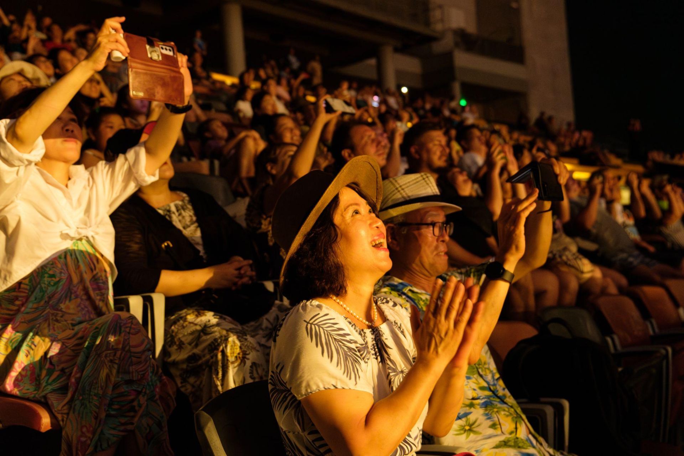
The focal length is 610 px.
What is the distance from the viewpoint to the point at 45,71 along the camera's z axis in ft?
14.7

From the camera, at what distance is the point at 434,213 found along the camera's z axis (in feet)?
6.95

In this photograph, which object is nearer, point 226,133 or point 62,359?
point 62,359

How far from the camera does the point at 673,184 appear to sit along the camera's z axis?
21.1 feet

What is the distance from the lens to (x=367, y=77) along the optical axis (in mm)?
17062

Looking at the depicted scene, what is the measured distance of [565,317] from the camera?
2.80 m

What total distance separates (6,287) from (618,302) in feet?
9.96

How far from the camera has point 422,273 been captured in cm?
207

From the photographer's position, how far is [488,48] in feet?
59.2

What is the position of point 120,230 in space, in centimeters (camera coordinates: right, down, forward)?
(-81, 1, 224)

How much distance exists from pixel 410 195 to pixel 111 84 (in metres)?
4.67

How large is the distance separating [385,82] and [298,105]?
347 inches

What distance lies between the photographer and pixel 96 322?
1.76 m

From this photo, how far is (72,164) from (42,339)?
765 mm

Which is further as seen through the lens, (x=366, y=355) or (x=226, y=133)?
(x=226, y=133)

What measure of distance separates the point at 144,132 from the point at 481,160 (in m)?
3.34

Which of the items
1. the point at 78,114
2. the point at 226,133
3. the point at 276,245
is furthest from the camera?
the point at 226,133

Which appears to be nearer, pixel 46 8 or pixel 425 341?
pixel 425 341

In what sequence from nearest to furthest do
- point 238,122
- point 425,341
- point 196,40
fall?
point 425,341 < point 238,122 < point 196,40

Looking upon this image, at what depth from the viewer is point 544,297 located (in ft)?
11.1

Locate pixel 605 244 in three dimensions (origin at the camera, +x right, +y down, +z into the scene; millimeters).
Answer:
(2095, 134, 4840)

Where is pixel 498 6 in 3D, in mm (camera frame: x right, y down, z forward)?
(4806, -6823, 18750)

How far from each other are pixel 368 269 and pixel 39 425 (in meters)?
0.98
